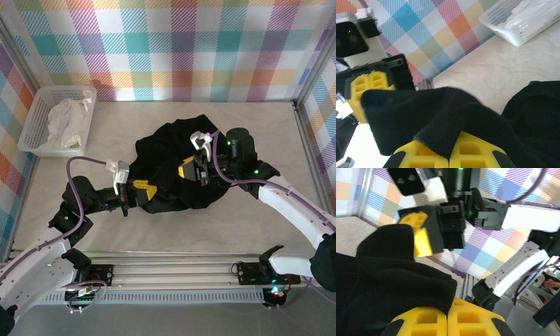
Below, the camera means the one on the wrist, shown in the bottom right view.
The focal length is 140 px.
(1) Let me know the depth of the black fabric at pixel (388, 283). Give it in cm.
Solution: About 8.5 cm
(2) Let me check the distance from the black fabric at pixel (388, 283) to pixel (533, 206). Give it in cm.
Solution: About 36.6 cm
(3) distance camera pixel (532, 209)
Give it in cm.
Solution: About 30.8 cm
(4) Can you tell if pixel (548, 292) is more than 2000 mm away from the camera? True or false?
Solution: False
